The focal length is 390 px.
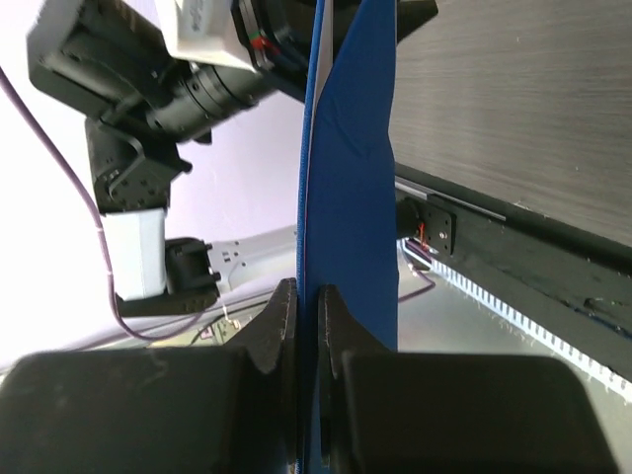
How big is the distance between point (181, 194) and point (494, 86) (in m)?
0.62

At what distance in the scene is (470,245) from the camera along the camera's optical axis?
53.8 centimetres

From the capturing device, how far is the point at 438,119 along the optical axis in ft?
1.76

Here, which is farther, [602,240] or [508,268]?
[508,268]

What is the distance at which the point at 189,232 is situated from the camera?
84.1cm

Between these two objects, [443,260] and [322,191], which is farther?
[443,260]

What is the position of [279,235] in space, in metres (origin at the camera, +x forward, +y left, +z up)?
(0.561, 0.054, 0.001)

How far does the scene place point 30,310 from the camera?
76.1 cm

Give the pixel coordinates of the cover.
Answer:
(351,197)

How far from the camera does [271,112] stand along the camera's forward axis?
0.81 metres

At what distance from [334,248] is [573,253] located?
34.5cm

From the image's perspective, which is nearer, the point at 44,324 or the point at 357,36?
the point at 357,36

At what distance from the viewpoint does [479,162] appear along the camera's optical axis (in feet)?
1.59

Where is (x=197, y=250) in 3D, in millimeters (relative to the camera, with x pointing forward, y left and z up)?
(520, 161, -19)

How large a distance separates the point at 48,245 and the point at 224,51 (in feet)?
2.34

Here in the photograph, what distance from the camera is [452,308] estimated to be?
24.50 inches

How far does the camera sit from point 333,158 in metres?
0.16

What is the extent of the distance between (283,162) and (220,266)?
40.4cm
